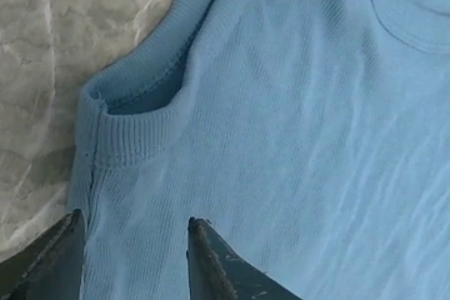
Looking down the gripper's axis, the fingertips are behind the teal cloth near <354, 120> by 99 millimetres.
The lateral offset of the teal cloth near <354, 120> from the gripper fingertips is 108 millimetres right.
